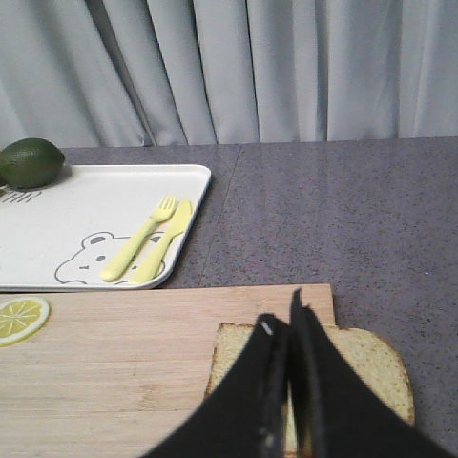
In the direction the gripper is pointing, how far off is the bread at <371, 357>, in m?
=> ~0.190 meters
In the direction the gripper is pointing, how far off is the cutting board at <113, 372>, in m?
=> ~0.204 meters
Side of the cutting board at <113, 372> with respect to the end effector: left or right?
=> left
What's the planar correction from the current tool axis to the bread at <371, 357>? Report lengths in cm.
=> right 6.4 centimeters, then down 14.5 centimeters
